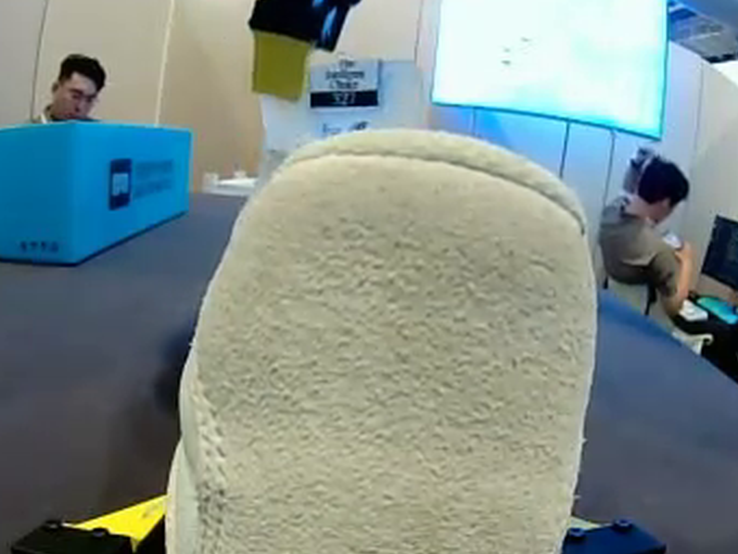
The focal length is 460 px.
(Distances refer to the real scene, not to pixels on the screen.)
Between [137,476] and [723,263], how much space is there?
9.329ft

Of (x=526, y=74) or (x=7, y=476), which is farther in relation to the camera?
(x=526, y=74)

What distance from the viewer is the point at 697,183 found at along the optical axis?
211.6cm

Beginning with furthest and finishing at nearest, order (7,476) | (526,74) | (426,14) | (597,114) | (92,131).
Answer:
(426,14), (526,74), (597,114), (92,131), (7,476)

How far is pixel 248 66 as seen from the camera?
2288 millimetres

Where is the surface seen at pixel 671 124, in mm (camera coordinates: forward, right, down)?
(2025, 1659, -874)

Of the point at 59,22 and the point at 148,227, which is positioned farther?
the point at 59,22

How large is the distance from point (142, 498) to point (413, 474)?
133 mm

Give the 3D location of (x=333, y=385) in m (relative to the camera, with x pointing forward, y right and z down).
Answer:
(0.055, -0.004, 0.013)

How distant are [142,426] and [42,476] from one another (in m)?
0.054

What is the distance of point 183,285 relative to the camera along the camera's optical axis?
0.368 meters

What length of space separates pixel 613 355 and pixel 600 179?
6.276 ft

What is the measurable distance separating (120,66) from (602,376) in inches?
108.39

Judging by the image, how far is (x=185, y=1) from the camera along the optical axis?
2.229m

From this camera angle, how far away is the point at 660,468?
19.5cm

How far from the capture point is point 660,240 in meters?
1.627

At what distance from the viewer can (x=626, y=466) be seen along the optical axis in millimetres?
197

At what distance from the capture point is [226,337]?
0.194 ft

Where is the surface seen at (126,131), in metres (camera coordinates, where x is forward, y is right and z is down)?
(0.456, -0.272, -0.174)

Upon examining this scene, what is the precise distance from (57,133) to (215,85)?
2.279m

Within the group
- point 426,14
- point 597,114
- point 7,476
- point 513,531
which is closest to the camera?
point 513,531

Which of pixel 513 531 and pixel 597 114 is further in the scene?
pixel 597 114

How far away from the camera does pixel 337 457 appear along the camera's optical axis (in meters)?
0.054
